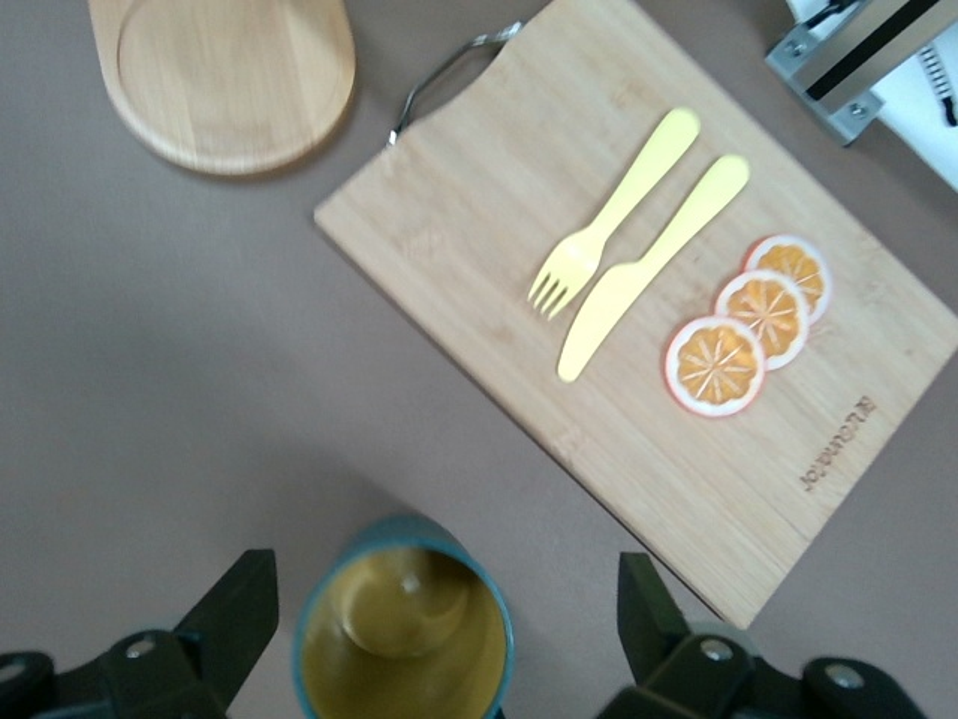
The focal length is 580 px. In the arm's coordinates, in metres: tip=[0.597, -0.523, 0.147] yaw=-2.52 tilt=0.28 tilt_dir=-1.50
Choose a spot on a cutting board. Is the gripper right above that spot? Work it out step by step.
Cutting board: pixel (451, 220)
Where the gripper would land: (425, 527)
Offset right in the image ≈ 0.015 m
Offset up in the image ≈ 0.165 m
Image right, in the arm's axes = (cos(yaw), sin(yaw)) = (cos(-2.52), sin(-2.52)) = (-0.813, -0.582)
Image up, in the arm's axes = (-sin(yaw), cos(yaw)) = (0.582, -0.813)
Move = offset right × image right + offset up × image up = 0.015 × (-0.813, -0.582) + 0.165 × (0.582, -0.813) = (0.084, -0.143) m
New position = tip + move = (0.597, -0.523) + (0.084, -0.143) = (0.681, -0.666) m
Distance to move = √(0.084² + (-0.143)²) = 0.166 m
Lined up (within 0.02 m)? 0.166 ≥ 0.02, so no
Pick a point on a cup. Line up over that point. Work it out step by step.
Cup: pixel (404, 632)
Where the gripper would land: (425, 527)
Offset right in the image ≈ -0.010 m
Offset up in the image ≈ -0.053 m
Image right, in the arm's axes = (cos(yaw), sin(yaw)) = (cos(-2.52), sin(-2.52)) = (-0.813, -0.582)
Image up, in the arm's axes = (-sin(yaw), cos(yaw)) = (0.582, -0.813)
Move = offset right × image right + offset up × image up = -0.010 × (-0.813, -0.582) + (-0.053) × (0.582, -0.813) = (-0.023, 0.049) m
New position = tip + move = (0.597, -0.523) + (-0.023, 0.049) = (0.574, -0.474) m
Distance to move = √((-0.023)² + 0.049²) = 0.054 m
Lined up to begin with (within 0.02 m)? 0.054 ≥ 0.02, so no
